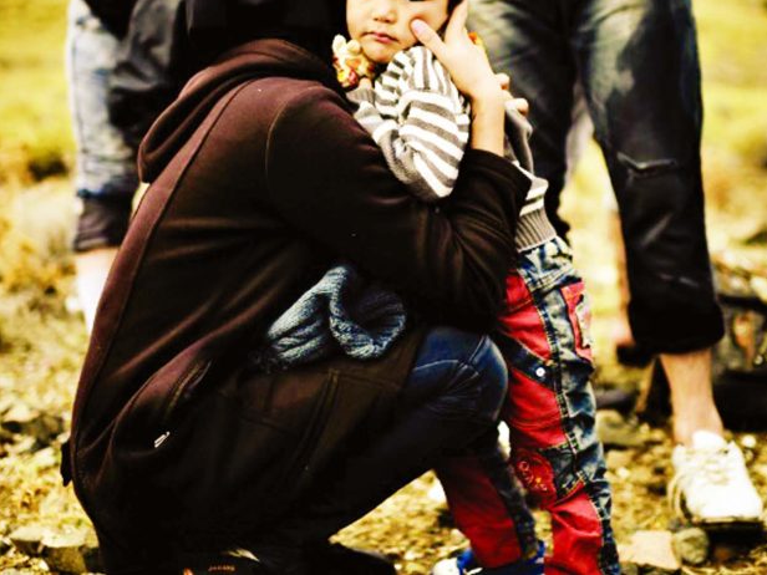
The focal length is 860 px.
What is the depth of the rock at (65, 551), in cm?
227.9
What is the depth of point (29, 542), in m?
2.35
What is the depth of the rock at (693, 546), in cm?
237.7
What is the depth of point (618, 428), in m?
3.06
